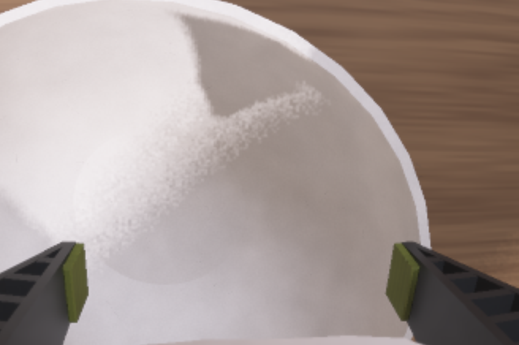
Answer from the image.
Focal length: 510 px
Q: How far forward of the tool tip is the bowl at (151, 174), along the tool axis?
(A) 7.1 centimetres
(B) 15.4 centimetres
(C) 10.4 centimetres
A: (A)
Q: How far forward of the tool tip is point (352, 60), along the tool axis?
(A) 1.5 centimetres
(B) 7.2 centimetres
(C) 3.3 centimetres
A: (B)
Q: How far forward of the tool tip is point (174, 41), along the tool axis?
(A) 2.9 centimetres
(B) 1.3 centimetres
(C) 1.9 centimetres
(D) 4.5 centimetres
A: (D)
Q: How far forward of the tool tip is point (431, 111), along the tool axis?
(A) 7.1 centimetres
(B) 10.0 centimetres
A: (A)
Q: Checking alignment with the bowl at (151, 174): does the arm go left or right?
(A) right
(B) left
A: (B)
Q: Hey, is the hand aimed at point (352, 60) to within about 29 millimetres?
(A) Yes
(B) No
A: (B)
